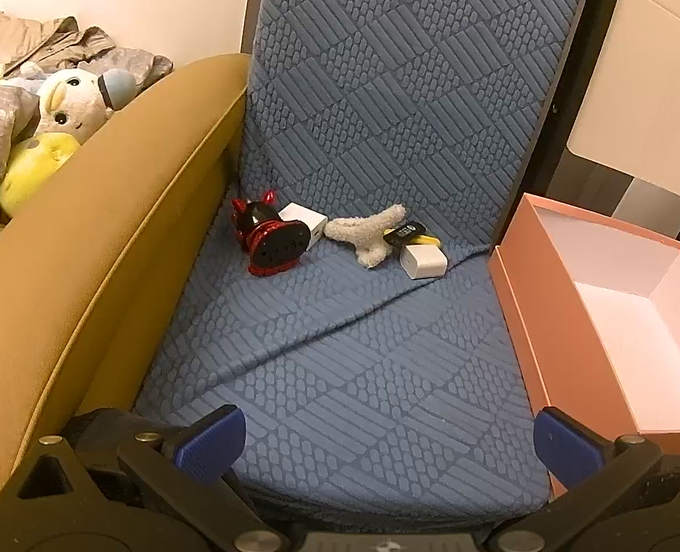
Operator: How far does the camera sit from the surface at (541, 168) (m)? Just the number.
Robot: 0.543
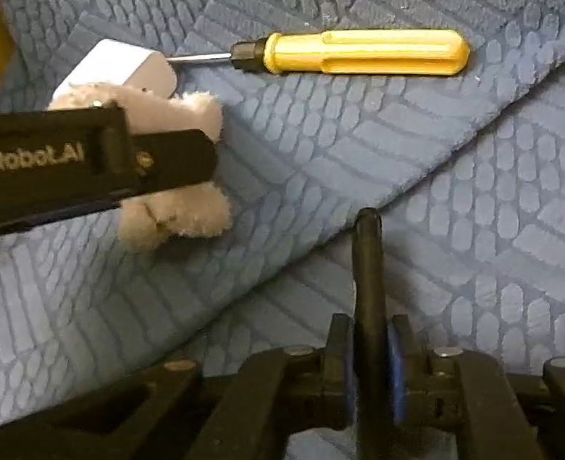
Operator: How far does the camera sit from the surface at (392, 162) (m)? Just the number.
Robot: 0.204
